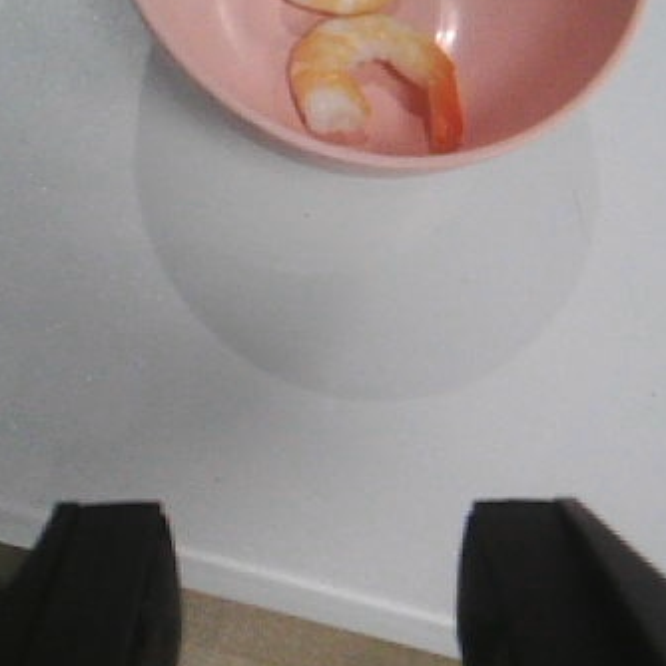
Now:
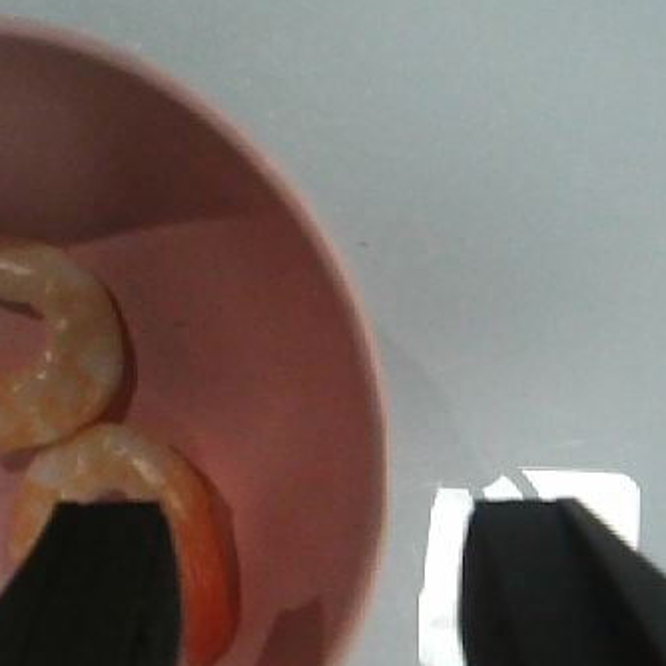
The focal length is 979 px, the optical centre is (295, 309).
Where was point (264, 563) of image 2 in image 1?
[506, 89]
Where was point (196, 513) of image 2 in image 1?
[445, 74]
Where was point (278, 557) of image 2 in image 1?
[524, 78]
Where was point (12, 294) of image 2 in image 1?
out of view
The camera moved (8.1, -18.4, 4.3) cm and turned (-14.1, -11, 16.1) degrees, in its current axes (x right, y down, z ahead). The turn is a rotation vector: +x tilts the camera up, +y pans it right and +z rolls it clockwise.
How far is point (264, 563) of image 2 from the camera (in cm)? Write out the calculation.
Match in image 1: (506, 89)
Lens distortion: small
With the camera's turn undone = (506, 89) rotated by (14.1, 11, -16.1) degrees = (625, -295)
Shift in y = -295 - 563 = -858 px
Pixels from centre = -295 - 309 = -604 px
Depth = (focal length · move down - pixels from centre · move ahead) / shift = (979 · (-18.4) - (-604) · 4.3) / (-858) = (-18013.6 - (-2597.2)) / (-858) = -15416.4 / (-858) = 18.0 cm
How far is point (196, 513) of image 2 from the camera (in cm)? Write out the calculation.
Match in image 1: (445, 74)
Lens distortion: small
With the camera's turn undone = (445, 74) rotated by (14.1, 11, -16.1) degrees = (550, -286)
Shift in y = -286 - 513 = -799 px
Pixels from centre = -286 - 309 = -595 px
Depth = (focal length · move down - pixels from centre · move ahead) / shift = (979 · (-18.4) - (-595) · 4.3) / (-799) = (-18013.6 - (-2558.5)) / (-799) = -15455.1 / (-799) = 19.3 cm
